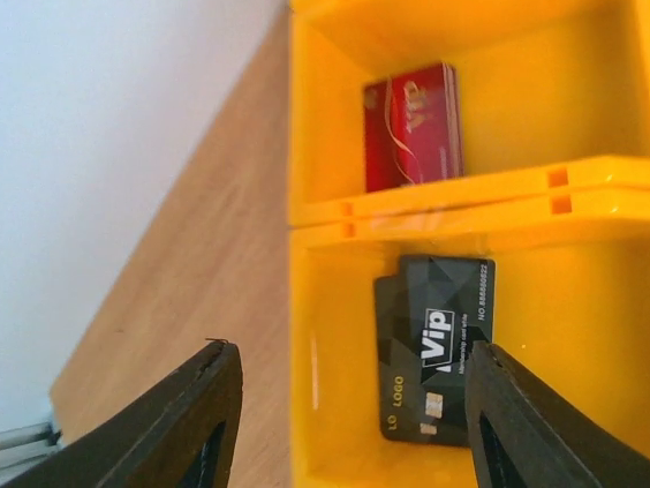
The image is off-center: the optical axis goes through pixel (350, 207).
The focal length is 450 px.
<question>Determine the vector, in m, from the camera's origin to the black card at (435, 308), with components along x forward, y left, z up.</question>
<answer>[0.237, -0.045, -0.053]</answer>
